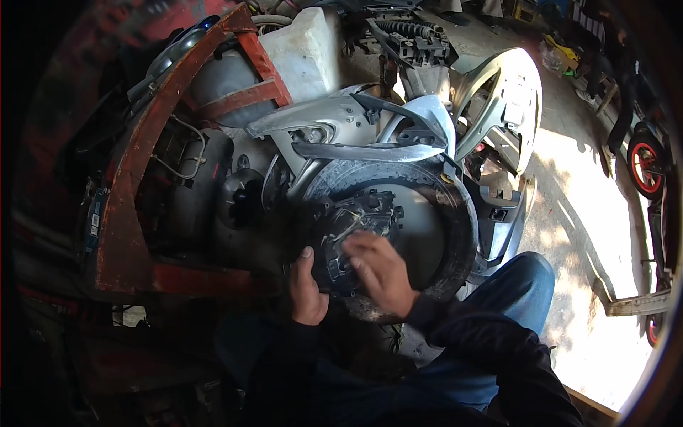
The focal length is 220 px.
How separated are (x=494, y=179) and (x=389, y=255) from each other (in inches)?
29.73

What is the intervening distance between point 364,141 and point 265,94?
0.449 meters

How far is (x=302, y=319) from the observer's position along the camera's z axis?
305mm

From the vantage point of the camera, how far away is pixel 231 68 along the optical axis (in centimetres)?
65.1

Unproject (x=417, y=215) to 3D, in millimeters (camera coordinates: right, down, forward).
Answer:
(223, -17, 655)

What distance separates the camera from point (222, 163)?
0.776m

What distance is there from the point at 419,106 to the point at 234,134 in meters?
0.930

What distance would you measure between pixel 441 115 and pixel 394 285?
571 millimetres

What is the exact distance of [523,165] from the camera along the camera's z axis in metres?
0.631

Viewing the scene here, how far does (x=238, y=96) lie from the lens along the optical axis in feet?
2.342

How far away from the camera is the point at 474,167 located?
76.4 centimetres

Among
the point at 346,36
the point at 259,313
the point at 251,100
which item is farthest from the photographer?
the point at 346,36

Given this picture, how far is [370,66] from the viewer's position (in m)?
1.008

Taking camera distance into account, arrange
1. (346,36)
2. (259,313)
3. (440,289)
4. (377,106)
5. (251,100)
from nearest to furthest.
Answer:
(440,289) → (259,313) → (377,106) → (251,100) → (346,36)

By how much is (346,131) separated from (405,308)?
592 millimetres

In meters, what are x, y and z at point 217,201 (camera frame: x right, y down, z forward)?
(-0.528, -0.077, 0.792)

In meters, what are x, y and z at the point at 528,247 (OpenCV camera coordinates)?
(0.737, 0.109, 0.651)

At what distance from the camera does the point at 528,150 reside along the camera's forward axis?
0.565 m

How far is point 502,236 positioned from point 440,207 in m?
0.249

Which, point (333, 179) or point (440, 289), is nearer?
point (440, 289)

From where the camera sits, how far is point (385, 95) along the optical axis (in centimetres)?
89.3

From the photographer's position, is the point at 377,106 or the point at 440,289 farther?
the point at 377,106

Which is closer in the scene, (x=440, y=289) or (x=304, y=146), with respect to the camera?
(x=440, y=289)
